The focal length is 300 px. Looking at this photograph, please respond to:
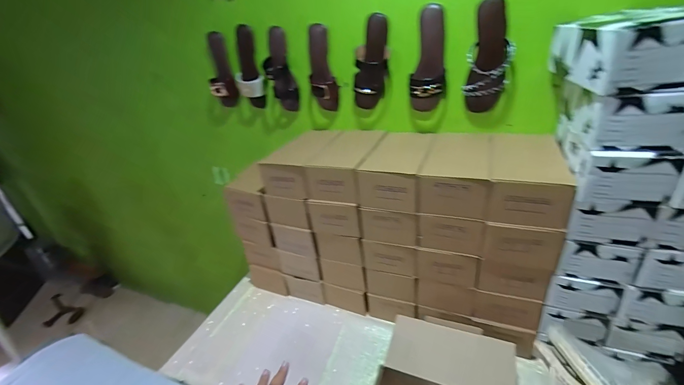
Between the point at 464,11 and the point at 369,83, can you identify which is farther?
the point at 369,83

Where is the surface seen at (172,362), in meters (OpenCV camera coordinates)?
(-0.493, 0.495, 0.881)

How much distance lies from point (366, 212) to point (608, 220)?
0.471 metres

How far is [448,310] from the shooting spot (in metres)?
0.804

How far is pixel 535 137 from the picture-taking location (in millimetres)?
728

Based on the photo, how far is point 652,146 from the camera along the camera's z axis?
0.473 m

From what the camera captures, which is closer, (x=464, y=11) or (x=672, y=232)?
(x=672, y=232)

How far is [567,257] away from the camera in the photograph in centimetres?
61.2

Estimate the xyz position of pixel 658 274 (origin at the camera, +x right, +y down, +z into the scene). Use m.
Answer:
(0.592, 0.152, 0.564)

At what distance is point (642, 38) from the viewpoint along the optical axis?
41.8 cm

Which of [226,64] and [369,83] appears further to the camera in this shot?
[226,64]

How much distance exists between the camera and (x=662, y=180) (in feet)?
1.576

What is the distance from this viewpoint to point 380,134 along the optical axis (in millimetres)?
913

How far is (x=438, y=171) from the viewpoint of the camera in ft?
2.116

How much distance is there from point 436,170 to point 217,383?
83.9cm

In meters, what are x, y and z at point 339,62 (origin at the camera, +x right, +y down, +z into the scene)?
(-0.008, -0.376, 0.873)

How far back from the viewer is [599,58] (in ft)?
1.526

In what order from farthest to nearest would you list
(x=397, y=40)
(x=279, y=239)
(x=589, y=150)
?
1. (x=279, y=239)
2. (x=397, y=40)
3. (x=589, y=150)

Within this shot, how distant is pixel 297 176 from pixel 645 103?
0.663 metres

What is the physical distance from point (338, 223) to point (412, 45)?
502mm

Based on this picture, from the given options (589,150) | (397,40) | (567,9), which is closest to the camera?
(589,150)

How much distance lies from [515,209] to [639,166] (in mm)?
191

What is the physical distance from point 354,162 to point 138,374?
0.813 m
